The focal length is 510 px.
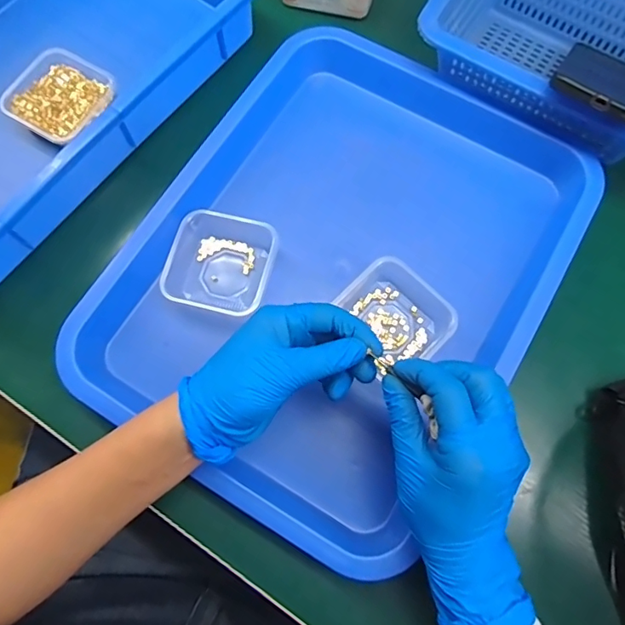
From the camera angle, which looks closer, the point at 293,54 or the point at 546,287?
the point at 546,287

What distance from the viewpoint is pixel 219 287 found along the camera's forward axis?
41.7 centimetres

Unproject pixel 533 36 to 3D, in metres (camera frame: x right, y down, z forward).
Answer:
(0.214, -0.267, 0.490)

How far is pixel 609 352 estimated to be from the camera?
0.407 m

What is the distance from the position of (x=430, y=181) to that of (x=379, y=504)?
0.295 metres

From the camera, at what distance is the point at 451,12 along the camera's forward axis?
0.435 metres

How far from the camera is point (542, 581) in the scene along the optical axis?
1.293ft

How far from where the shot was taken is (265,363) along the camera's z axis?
0.966 ft

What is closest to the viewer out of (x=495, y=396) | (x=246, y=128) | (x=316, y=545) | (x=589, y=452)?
(x=495, y=396)

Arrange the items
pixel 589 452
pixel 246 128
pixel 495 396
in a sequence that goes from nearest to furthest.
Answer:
pixel 495 396 → pixel 589 452 → pixel 246 128

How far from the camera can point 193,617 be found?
0.412 meters

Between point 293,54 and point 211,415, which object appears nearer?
point 211,415

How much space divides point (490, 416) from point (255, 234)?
24.5 cm

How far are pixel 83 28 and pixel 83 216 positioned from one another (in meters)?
0.257

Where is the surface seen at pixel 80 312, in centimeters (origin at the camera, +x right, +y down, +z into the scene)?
(-17.5, 0.0, 38.1)

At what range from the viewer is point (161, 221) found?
40.6 cm

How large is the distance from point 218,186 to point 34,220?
0.487 feet

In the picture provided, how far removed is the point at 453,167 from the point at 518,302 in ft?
0.517

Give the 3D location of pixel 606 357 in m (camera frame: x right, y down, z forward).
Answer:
(0.235, 0.036, 0.405)

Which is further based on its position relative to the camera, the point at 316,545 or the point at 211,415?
the point at 316,545

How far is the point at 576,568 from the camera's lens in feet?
1.227

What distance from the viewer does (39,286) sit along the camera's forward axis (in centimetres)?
43.1

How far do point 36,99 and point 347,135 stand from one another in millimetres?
282
